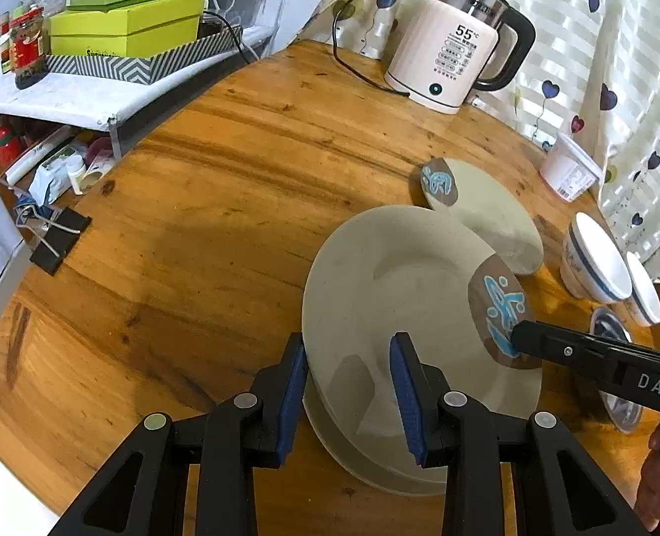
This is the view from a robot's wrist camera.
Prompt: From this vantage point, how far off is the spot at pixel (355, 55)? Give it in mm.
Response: Depth: 507 mm.

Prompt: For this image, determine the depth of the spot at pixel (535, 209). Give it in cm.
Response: Approximately 34.4 cm.

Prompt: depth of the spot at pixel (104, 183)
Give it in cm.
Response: It's roughly 18.4 cm from the lens.

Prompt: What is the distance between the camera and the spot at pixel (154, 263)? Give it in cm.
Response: The camera is 16.5 cm from the spot at pixel (154, 263).

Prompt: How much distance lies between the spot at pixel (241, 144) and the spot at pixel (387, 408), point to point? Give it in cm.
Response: Looks like 23.4 cm.

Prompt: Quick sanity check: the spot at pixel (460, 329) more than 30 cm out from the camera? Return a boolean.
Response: False

